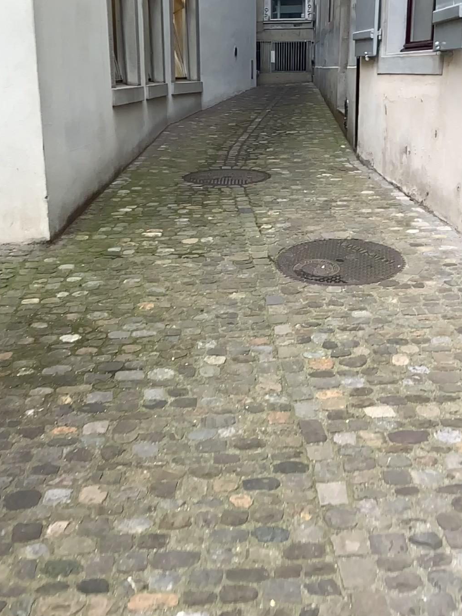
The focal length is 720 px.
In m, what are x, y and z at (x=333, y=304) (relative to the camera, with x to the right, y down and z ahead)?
(0.49, -0.02, 3.48)

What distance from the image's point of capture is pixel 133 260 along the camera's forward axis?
4.17 metres

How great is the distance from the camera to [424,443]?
2.42m

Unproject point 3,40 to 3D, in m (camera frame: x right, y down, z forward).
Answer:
(-1.34, -1.58, 4.24)

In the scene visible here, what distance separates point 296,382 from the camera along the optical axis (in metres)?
2.85

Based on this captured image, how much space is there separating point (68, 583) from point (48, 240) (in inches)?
117

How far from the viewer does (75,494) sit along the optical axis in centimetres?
228

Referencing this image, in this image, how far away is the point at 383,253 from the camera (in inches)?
159

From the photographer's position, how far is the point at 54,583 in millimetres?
1968

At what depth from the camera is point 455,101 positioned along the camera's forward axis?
431 centimetres

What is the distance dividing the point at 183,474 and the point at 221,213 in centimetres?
281

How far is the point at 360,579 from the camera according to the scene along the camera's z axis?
1909 mm

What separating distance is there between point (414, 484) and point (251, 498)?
0.50 m

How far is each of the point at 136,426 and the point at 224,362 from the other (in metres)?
0.55

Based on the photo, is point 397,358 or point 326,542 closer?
point 326,542

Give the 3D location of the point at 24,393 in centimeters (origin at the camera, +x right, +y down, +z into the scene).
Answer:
(-80, 33, 288)

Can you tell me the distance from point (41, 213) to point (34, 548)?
2825 mm

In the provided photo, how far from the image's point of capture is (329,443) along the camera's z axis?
246cm

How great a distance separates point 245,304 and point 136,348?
0.63 metres
